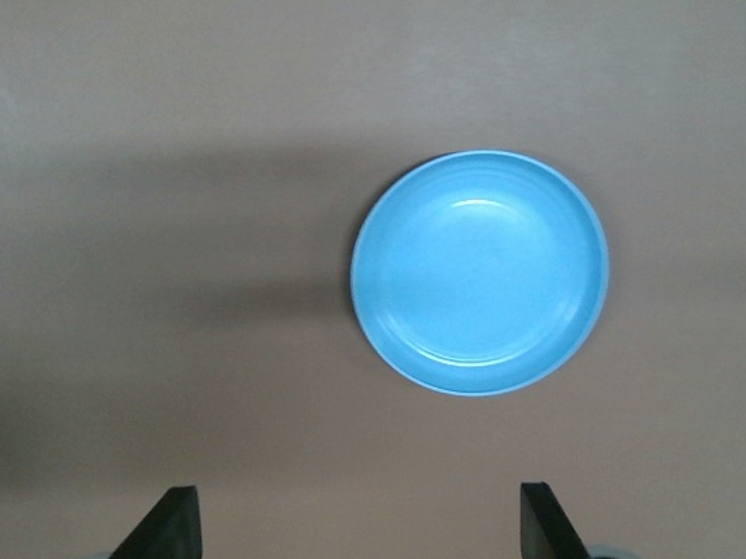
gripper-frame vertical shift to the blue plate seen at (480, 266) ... 0.049 m up.
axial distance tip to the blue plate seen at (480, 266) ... 0.281 m.
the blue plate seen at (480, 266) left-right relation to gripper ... Right.
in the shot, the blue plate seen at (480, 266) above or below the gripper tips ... Above.
